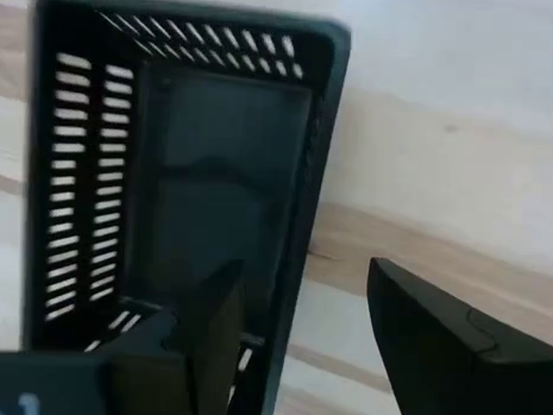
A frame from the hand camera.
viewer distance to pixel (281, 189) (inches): 7.4
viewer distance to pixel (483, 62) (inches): 6.5
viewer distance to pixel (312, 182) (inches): 5.4
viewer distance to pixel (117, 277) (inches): 8.3
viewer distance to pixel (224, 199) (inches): 7.7
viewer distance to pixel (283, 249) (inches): 7.5
